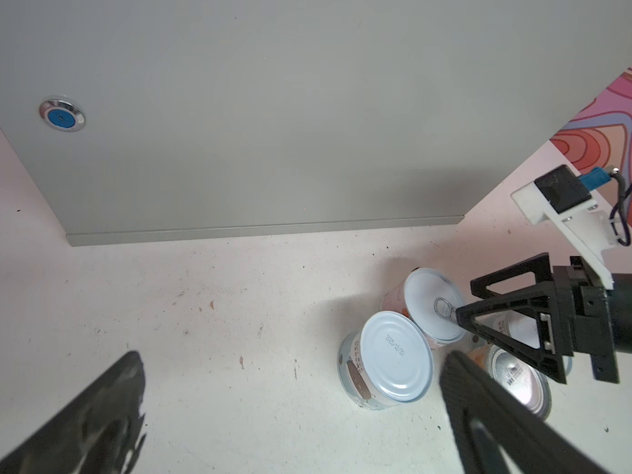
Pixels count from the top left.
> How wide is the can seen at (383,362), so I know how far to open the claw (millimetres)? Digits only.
92
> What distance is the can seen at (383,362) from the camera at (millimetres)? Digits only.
282
